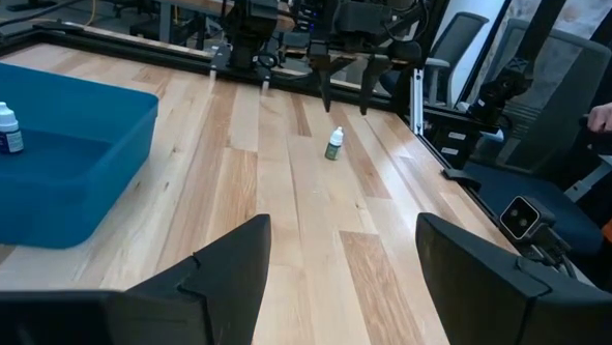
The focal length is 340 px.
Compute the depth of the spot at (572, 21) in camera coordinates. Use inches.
76.5 inches.

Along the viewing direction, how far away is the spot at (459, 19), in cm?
245.8 centimetres.

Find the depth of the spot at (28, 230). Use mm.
245 millimetres.

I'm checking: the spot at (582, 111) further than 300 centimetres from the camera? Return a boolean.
False

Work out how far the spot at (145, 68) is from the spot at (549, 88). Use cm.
150.8 centimetres.

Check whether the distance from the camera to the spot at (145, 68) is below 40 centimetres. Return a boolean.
False

